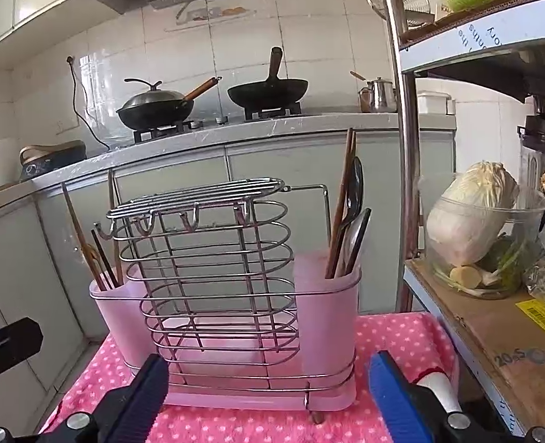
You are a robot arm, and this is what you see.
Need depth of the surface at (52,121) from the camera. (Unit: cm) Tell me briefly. Seen from the camera, the surface at (52,121) lies at a depth of 142.8 centimetres.
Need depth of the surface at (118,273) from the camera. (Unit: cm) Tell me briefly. Seen from the camera, the surface at (118,273) lies at a depth of 32.7 centimetres.
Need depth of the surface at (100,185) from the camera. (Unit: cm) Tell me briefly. Seen from the camera, the surface at (100,185) lies at a depth of 99.3 centimetres.
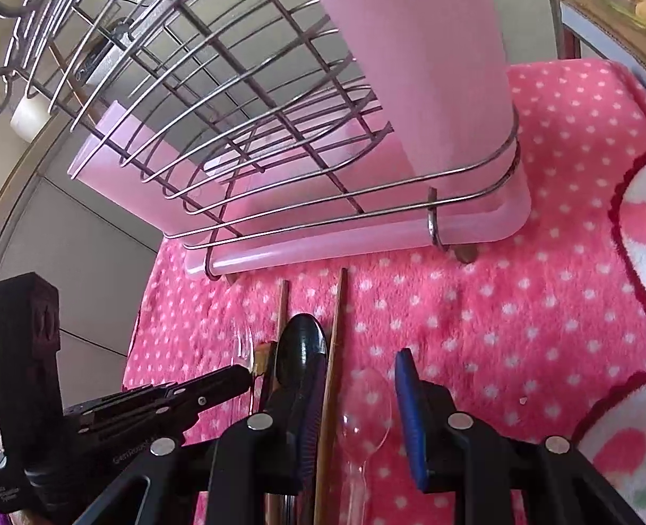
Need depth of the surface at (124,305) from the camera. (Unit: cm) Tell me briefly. Seen from the camera, the surface at (124,305) lies at a depth of 85.8 centimetres.
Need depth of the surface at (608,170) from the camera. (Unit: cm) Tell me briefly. Seen from the camera, the surface at (608,170) lies at a depth of 13.8 centimetres.
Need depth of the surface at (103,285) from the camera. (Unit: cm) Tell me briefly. Seen from the camera, the surface at (103,285) lies at a depth of 80.5 centimetres.
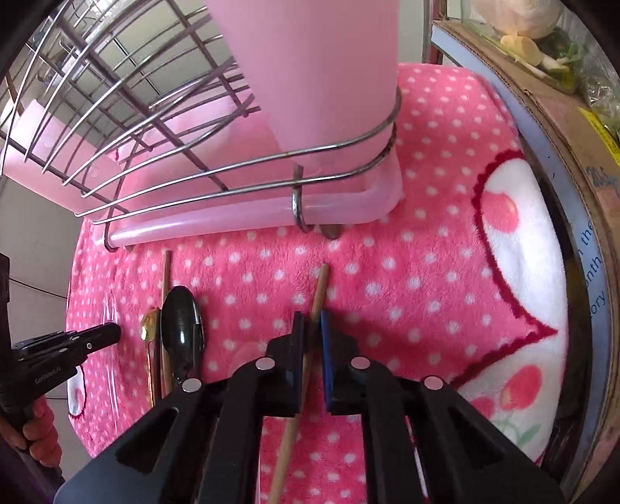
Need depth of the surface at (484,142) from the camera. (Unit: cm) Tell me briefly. Seen from the camera, the surface at (484,142) lies at a depth of 12.5 centimetres.
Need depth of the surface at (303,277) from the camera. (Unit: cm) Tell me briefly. Seen from the camera, the surface at (303,277) lies at a depth of 13.5 centimetres.
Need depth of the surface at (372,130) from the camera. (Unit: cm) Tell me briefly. Seen from the camera, the surface at (372,130) lies at a depth of 7.9 centimetres.
